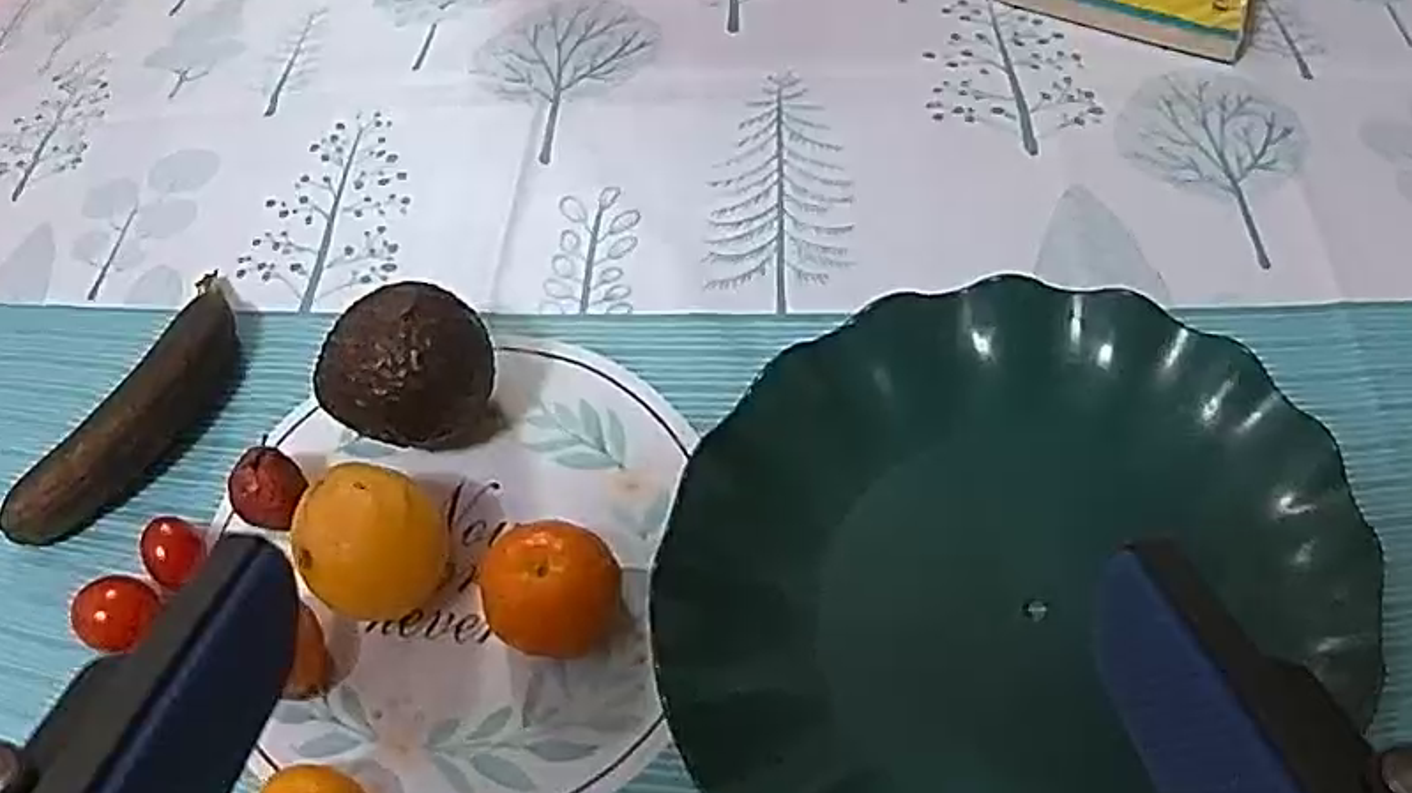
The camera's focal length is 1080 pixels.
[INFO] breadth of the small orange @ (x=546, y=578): 45 millimeters
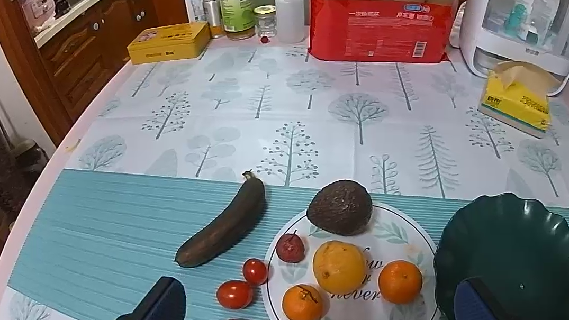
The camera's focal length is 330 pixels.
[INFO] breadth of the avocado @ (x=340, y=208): 64 millimeters
